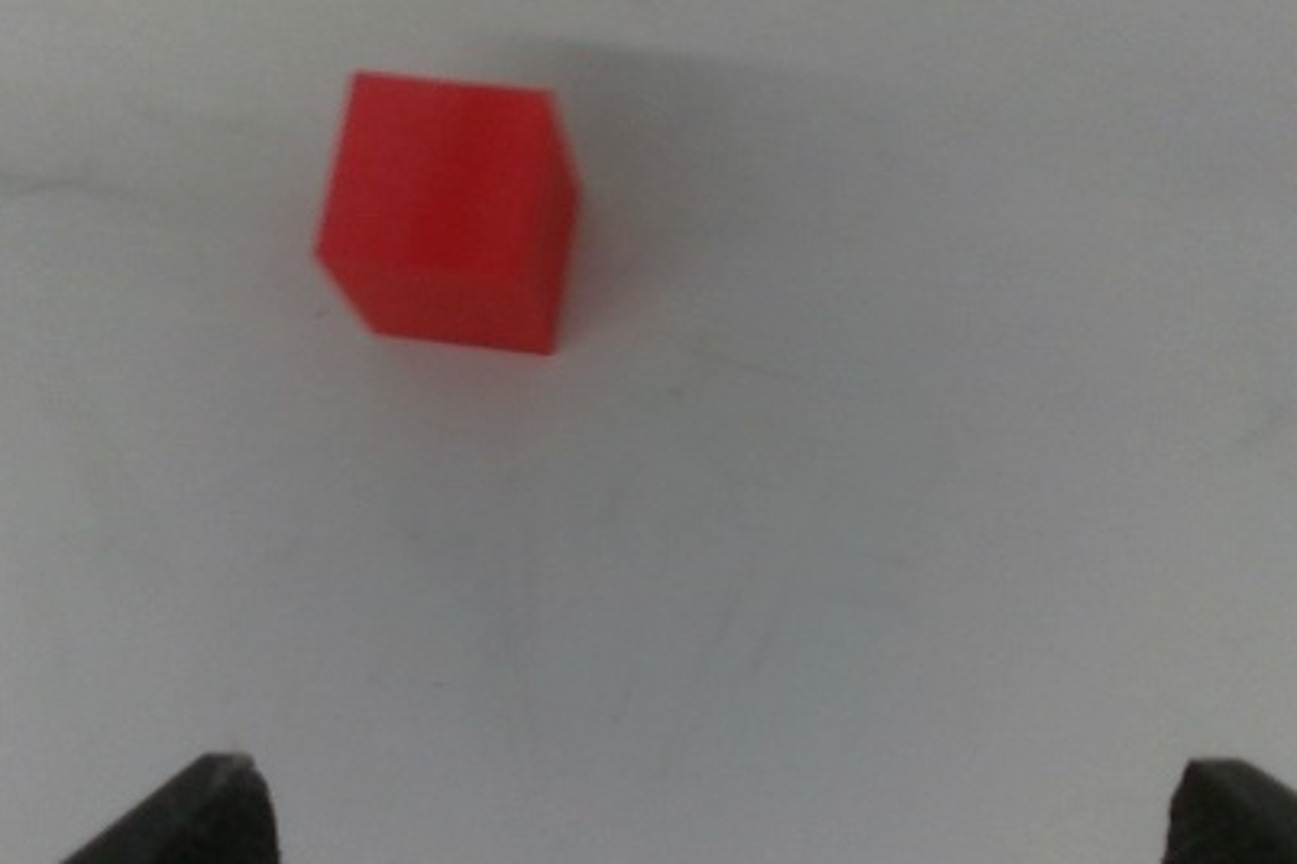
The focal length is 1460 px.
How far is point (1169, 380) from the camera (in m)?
0.364
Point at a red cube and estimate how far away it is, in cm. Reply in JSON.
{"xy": [451, 211], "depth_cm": 34.1}
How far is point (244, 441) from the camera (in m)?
0.385
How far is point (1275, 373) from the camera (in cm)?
36.2
